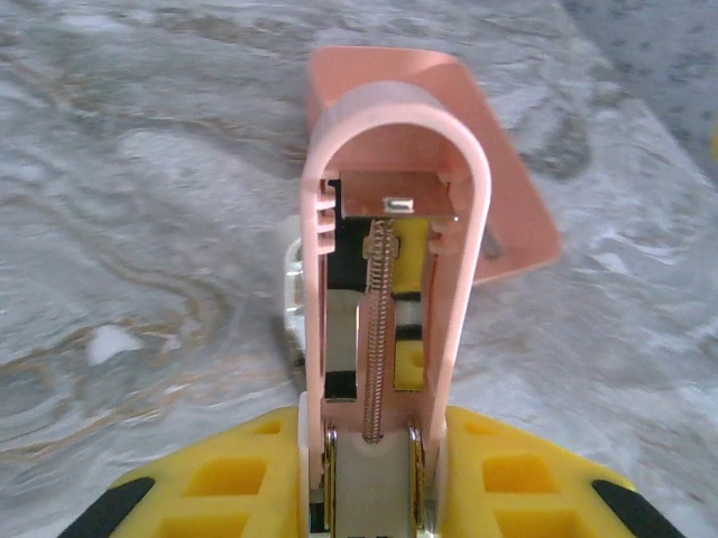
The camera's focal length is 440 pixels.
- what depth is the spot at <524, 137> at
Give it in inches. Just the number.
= 15.6
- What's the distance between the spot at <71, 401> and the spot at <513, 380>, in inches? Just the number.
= 9.5
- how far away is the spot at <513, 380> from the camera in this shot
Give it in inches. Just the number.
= 11.0
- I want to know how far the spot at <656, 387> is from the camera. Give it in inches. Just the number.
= 12.6
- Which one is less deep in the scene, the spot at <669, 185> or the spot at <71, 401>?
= spot at <71, 401>
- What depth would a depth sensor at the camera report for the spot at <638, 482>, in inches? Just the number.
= 11.0
